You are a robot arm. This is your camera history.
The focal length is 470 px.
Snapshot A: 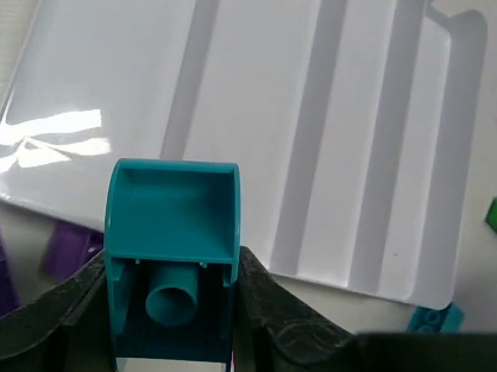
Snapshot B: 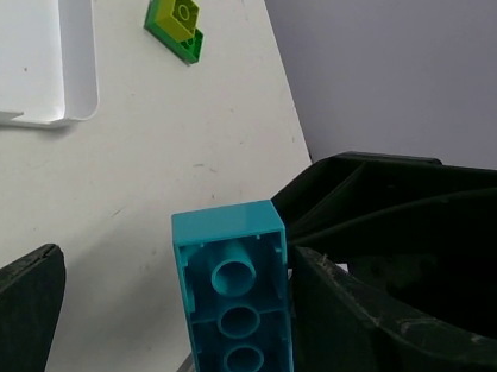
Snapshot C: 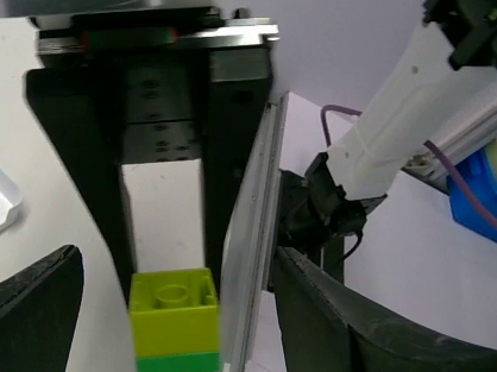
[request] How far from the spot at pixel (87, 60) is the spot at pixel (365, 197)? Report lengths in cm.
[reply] approximately 41.6 cm
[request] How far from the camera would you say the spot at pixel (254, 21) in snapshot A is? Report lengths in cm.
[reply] approximately 34.7 cm
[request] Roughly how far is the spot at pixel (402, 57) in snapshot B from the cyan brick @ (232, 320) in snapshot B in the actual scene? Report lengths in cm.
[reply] approximately 54.6 cm
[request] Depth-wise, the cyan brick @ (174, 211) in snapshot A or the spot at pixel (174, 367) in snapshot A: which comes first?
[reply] the cyan brick @ (174, 211) in snapshot A
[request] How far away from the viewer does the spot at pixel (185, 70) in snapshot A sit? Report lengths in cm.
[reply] approximately 31.3 cm
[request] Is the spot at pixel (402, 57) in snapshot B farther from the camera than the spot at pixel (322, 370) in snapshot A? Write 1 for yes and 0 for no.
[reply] 1
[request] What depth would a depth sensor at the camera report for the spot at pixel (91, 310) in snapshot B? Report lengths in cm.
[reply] approximately 33.2 cm
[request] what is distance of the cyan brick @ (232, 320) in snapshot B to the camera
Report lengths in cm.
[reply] approximately 14.7 cm
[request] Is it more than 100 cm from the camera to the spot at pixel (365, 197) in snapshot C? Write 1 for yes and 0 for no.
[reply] 0
